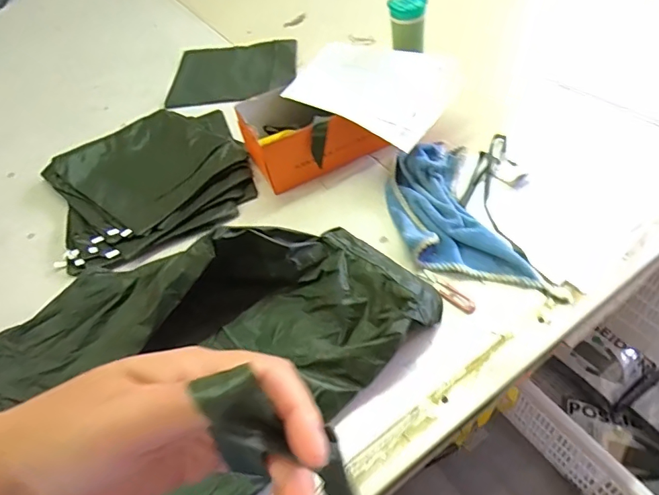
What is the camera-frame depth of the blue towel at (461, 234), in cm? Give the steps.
Edge pixels: (442, 144), (556, 298)
Actual size across the view ~ 31.9 cm
Size in the image = sqrt((556 - 442)**2 + (298 - 144)**2) = 192 px
Focal length ~ 450 px
Distance from the camera = focal length * actual size / size in the image = 450 * 31.9 / 192 = 74.8 cm
